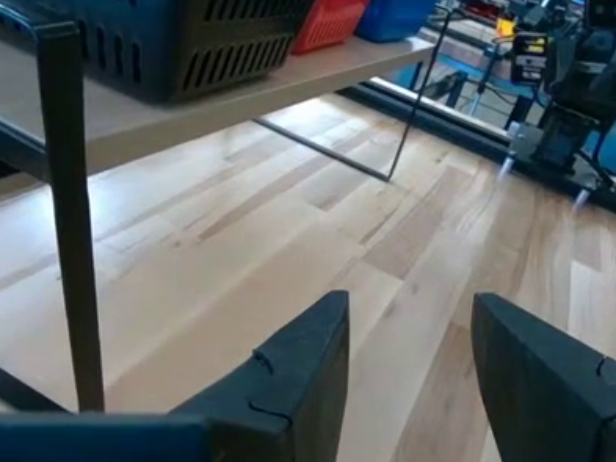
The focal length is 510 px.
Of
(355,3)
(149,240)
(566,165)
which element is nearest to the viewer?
(355,3)

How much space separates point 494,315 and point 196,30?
128mm

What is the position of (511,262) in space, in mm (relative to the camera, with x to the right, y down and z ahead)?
(190, 29, 454)

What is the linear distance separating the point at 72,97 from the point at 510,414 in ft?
0.402

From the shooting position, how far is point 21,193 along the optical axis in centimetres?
37.4

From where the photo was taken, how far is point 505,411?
0.083 meters

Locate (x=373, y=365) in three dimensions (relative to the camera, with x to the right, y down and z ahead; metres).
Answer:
(0.041, 0.082, 0.307)

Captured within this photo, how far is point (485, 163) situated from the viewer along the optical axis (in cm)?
66.8

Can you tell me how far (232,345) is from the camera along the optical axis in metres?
0.298

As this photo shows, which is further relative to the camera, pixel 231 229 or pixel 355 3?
pixel 231 229

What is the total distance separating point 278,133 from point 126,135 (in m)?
0.427

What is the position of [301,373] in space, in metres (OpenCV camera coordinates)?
(-0.001, 0.019, 0.069)

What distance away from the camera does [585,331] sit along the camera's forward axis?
15.24 inches

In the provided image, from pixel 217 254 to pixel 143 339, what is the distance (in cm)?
9.1

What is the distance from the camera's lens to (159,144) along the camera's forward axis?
0.581 feet

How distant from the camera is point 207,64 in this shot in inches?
7.09

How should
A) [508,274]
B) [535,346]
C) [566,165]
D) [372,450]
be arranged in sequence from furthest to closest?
[566,165], [508,274], [372,450], [535,346]

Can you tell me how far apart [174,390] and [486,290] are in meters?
0.258

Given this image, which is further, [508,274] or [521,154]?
[521,154]

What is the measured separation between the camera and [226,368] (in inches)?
11.14

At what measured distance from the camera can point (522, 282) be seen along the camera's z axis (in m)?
0.428

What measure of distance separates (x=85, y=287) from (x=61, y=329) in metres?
0.131

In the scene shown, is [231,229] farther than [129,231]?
Yes
